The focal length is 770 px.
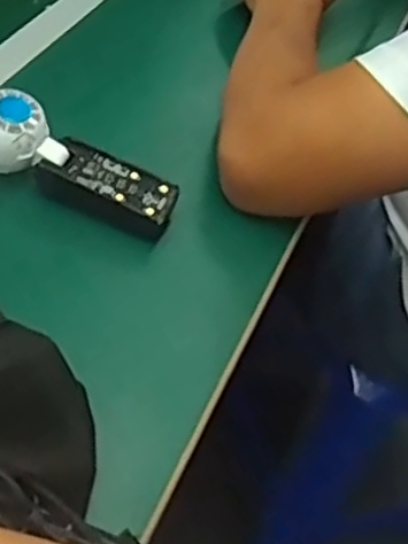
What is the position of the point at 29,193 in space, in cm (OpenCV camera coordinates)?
(-13.5, -6.1, 57.7)

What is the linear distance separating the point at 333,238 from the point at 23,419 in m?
0.484

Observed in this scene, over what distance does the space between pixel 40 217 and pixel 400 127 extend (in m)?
0.267

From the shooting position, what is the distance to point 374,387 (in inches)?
38.46

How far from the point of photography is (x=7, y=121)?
556mm

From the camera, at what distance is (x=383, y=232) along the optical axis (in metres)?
0.825

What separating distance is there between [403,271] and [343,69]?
30.8cm

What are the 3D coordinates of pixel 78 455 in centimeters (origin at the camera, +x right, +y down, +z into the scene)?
(-7.0, 10.1, 43.0)

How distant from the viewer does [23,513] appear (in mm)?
387

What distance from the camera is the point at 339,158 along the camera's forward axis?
57.9cm

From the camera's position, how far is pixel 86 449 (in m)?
0.437

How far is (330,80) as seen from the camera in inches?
22.40

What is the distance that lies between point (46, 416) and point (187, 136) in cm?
30.9

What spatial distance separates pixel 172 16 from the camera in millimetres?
815

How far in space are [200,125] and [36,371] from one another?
30.5cm

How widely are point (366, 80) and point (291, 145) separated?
0.229 feet

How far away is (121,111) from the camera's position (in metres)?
0.663

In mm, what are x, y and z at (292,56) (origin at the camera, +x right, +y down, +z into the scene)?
(73, -179, 637)
